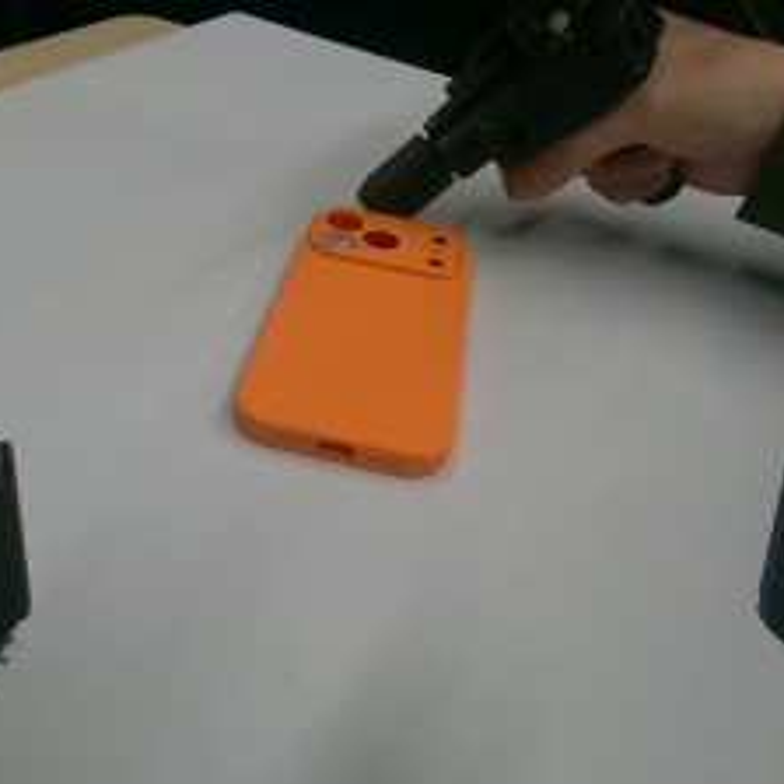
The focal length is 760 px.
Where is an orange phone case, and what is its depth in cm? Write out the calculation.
Location: (348, 386)
Opposite edges: (268, 316), (459, 359)
Size in pixels = sqrt((459 - 268)^2 + (359 - 316)^2) = 196 px
Actual size: about 7.3 cm
Depth = focal length * actual size / size in pixels = 760 * 7.3 / 196 = 28.3 cm
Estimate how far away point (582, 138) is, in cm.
31.9
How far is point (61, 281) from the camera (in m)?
0.31
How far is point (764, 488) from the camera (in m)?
0.27
